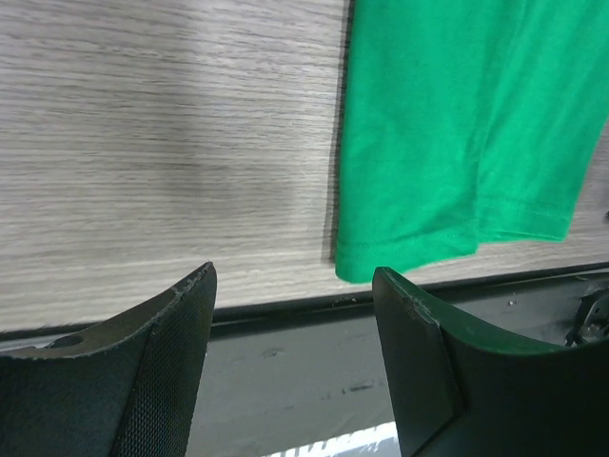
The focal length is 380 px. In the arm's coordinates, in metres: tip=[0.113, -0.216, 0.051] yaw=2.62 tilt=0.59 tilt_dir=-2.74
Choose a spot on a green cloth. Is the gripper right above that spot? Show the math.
Green cloth: at (477, 104)
Going straight down, the gripper lands at: (266, 236)
Offset right in the picture ≈ 0.112 m
Offset up in the picture ≈ 0.060 m
Picture right, in the arm's axes = (cos(yaw), sin(yaw)) = (cos(2.62), sin(2.62)) = (-0.867, 0.498)
Picture up, in the arm's axes = (-sin(yaw), cos(yaw)) = (-0.498, -0.867)
Move = offset right × picture right + offset up × picture up = 0.112 × (-0.867, 0.498) + 0.060 × (-0.498, -0.867) = (-0.127, 0.004) m
Target = tip + move = (0.113, -0.216) + (-0.127, 0.004) = (-0.014, -0.212) m
Distance to move = √((-0.127)² + 0.004²) = 0.127 m
Lined up (within 0.02 m)? 0.127 ≥ 0.02, so no
